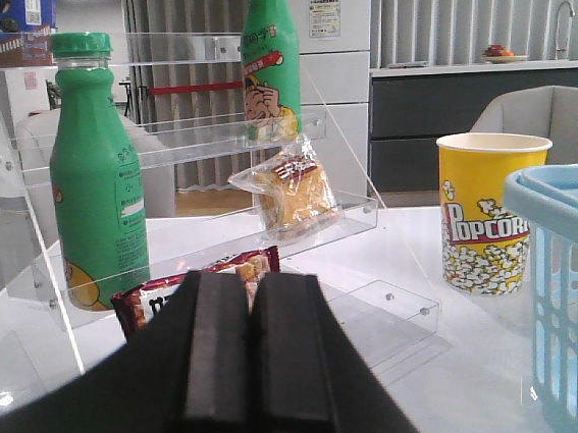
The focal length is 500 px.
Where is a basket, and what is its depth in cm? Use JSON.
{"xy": [540, 194], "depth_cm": 33.8}
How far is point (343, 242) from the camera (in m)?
0.779
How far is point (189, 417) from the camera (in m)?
0.071
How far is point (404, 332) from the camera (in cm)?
52.2
